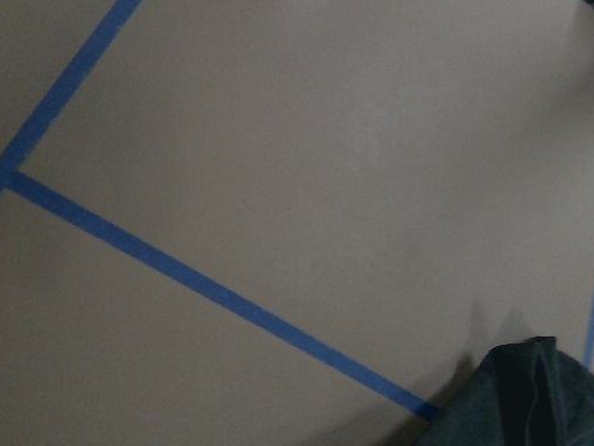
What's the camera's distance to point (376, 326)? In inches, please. Around 13.4 in
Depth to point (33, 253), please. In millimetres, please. Around 255 mm
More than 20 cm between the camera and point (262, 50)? Yes
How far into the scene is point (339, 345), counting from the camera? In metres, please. Around 0.325 m
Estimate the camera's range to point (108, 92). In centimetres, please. Around 28.5 cm
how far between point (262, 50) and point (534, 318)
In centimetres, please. Around 27.4 cm
